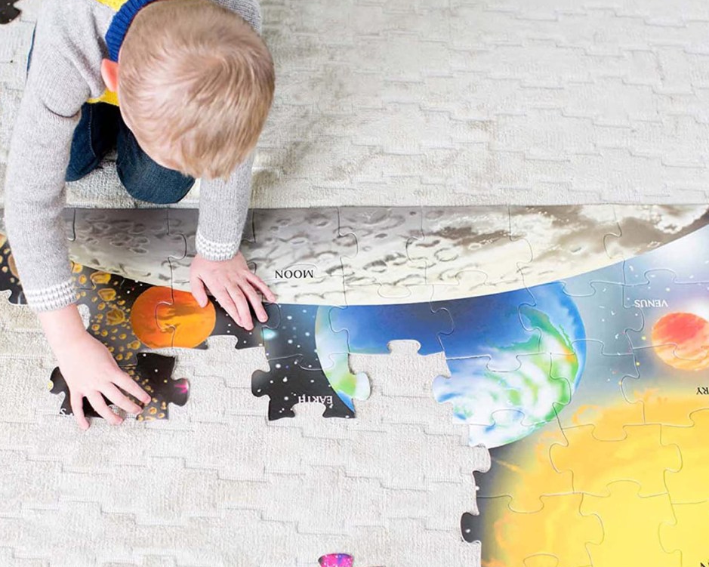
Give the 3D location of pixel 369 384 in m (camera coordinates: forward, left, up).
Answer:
(1.09, -0.02, -0.15)

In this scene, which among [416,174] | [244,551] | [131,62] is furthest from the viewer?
[416,174]

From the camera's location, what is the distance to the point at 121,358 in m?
1.08

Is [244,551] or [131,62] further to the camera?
[244,551]

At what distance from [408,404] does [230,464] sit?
263 millimetres

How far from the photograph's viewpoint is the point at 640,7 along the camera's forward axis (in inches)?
56.5

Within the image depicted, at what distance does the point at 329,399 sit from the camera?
1.08 m

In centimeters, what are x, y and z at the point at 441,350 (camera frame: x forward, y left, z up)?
(111, -13, -10)

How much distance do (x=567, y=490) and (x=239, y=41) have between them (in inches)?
28.5

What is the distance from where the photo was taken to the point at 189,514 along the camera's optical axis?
1.01m

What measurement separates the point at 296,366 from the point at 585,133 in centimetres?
65

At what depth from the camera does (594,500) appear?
1033mm

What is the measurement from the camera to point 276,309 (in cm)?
113

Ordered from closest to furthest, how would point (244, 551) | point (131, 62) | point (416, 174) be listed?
point (131, 62)
point (244, 551)
point (416, 174)

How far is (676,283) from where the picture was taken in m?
1.17

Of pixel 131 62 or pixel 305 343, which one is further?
pixel 305 343

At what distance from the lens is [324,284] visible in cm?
115

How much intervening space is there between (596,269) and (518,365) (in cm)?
21

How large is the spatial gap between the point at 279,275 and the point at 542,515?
1.66 feet

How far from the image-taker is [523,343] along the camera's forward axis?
112 centimetres

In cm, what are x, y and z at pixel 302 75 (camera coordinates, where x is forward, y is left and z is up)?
(133, 9, 37)

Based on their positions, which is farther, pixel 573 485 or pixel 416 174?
pixel 416 174

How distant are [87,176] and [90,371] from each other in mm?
328
